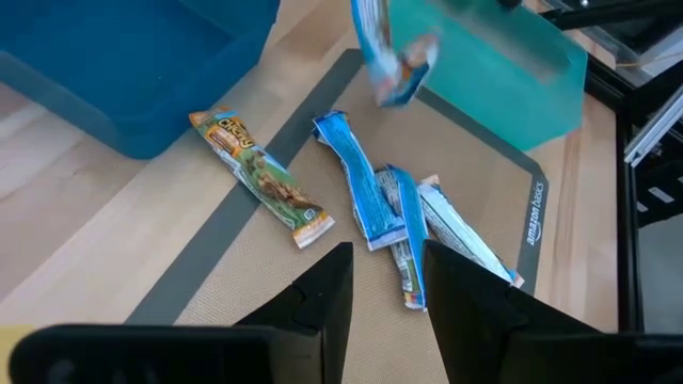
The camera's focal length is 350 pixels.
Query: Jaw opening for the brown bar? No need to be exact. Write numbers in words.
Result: Three centimetres.
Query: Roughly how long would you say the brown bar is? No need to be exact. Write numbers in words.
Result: Fourteen centimetres.
